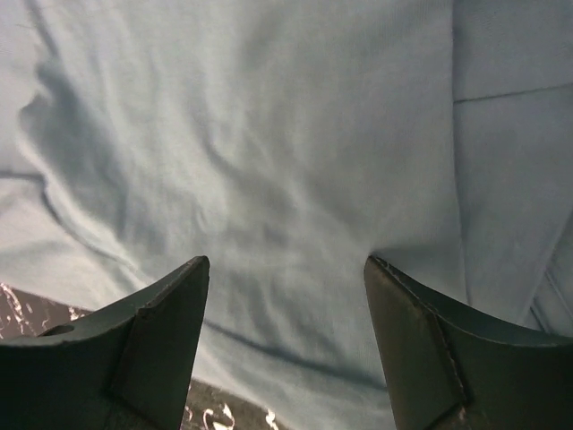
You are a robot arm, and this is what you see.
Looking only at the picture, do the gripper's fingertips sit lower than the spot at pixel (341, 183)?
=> Yes.
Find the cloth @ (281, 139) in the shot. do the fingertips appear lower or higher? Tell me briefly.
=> The fingertips are lower in the shot.
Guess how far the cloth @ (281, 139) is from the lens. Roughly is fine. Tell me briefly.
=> Roughly 0.14 m.
